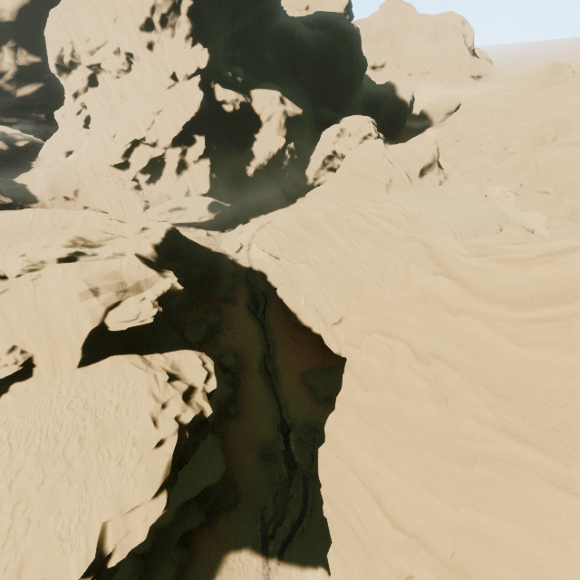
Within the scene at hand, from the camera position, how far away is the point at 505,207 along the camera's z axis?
46062 millimetres

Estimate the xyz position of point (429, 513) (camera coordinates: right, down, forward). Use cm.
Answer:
(352, 566, 734)

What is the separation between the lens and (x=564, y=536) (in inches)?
195

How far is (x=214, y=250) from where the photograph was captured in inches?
1815

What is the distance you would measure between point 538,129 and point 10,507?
69.0m

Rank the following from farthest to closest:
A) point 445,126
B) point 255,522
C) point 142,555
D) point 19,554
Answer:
1. point 445,126
2. point 255,522
3. point 142,555
4. point 19,554

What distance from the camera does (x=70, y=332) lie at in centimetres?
1541

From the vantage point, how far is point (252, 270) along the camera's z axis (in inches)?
1705

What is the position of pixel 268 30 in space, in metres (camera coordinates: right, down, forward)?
(-4.15, -50.61, 56.53)

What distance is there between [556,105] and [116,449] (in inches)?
2740

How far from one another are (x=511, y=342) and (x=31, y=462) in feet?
60.3

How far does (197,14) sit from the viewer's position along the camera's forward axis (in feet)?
143

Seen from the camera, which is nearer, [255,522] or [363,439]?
[363,439]

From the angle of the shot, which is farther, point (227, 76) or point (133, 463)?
point (227, 76)

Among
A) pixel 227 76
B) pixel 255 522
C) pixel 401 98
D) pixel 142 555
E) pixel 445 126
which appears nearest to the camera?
pixel 142 555

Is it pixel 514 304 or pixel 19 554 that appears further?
pixel 19 554

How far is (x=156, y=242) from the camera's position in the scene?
28.0m

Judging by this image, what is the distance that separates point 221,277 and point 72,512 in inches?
1232

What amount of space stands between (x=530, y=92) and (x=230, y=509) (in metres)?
77.6

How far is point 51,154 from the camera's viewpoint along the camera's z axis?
181 feet

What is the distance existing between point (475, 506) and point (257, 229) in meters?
47.8

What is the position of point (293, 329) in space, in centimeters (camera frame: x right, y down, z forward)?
(40, 492, 3619)

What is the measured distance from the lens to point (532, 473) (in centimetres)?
608
